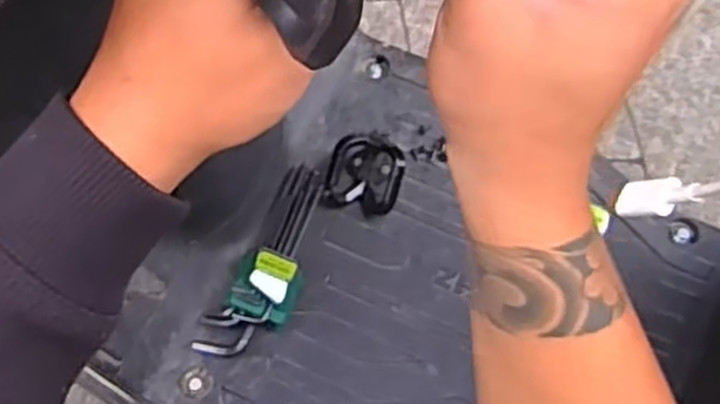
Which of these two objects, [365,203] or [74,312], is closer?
[74,312]

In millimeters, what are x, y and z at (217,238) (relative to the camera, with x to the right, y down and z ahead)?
(-118, 31, 695)

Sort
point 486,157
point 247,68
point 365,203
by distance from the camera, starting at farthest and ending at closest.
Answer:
point 365,203 → point 486,157 → point 247,68

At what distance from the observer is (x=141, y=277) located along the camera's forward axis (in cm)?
63.8

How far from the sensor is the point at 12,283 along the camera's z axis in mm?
290

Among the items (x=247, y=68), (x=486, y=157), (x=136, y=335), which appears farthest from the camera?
(x=136, y=335)

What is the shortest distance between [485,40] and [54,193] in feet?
0.533

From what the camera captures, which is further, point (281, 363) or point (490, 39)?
point (281, 363)

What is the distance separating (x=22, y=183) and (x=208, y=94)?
0.264 ft

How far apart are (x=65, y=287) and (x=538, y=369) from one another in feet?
0.633

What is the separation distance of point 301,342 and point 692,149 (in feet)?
2.642

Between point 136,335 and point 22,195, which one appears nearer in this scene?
point 22,195

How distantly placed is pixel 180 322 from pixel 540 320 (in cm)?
39.1

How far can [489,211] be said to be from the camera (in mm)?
332

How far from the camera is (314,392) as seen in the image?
2.150ft

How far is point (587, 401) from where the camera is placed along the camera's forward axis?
1.151ft

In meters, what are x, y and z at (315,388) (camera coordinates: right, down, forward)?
(-0.035, 0.146, 0.658)

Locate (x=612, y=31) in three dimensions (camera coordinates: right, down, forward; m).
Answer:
(0.082, -0.055, 0.296)

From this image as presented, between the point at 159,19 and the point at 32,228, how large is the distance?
8.8 cm

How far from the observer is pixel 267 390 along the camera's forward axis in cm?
64.9

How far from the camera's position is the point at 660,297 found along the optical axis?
2.353ft

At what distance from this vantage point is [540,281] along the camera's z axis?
335mm

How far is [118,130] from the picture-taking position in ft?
0.987
